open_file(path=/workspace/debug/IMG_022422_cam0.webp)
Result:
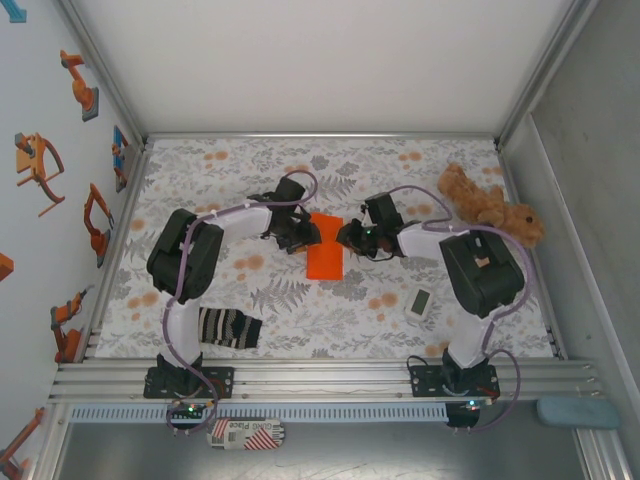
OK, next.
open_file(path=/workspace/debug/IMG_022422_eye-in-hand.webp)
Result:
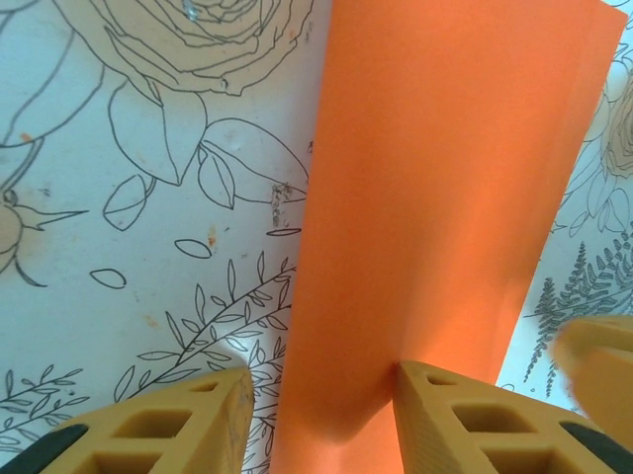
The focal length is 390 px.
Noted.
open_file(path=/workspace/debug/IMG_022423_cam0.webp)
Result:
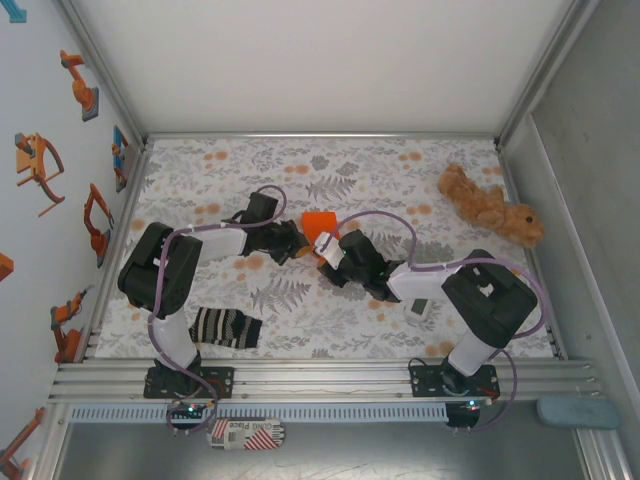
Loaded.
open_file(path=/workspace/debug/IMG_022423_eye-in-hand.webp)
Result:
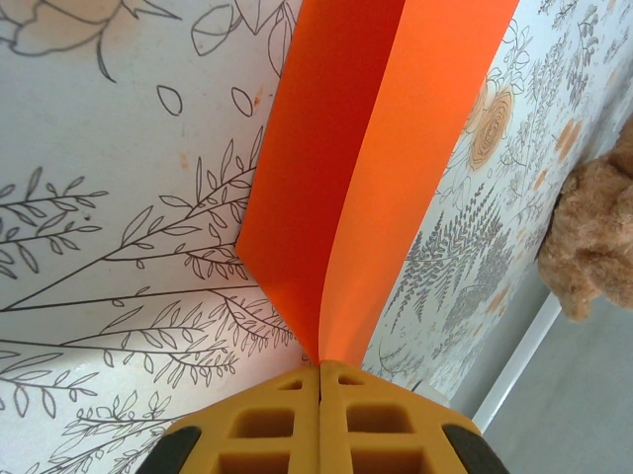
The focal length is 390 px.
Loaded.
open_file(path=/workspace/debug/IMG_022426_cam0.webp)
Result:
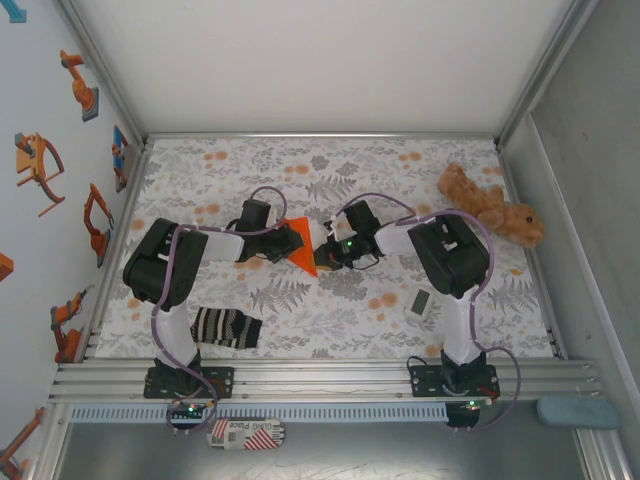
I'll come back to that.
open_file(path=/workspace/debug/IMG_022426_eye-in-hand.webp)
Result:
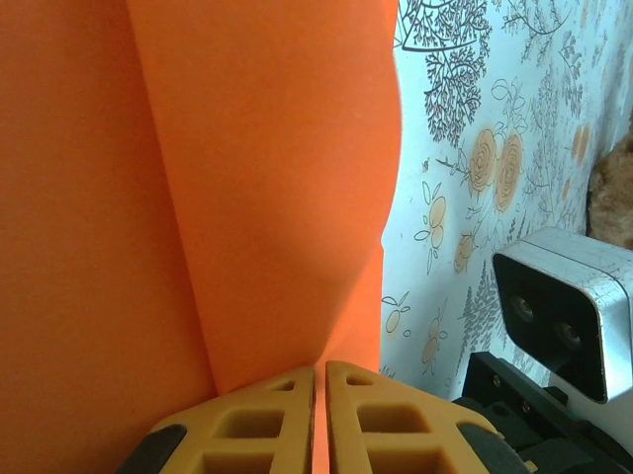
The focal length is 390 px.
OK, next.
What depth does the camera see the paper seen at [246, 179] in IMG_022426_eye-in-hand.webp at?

6.7 cm

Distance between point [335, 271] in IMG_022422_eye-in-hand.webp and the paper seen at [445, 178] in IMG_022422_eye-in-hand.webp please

3.5 cm

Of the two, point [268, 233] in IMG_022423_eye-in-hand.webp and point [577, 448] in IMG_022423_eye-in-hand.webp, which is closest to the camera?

point [268, 233] in IMG_022423_eye-in-hand.webp

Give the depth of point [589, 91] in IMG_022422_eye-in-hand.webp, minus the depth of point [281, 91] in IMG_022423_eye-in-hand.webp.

3.0 cm

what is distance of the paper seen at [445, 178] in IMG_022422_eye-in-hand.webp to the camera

9.2 cm

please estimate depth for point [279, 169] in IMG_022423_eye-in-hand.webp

8.6 cm

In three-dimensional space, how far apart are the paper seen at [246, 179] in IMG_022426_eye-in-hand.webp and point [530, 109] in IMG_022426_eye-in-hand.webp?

19.2 cm

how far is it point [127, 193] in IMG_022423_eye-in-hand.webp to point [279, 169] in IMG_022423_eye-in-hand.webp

3.2 cm

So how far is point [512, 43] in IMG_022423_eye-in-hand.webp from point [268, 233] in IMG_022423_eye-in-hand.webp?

14.1 cm

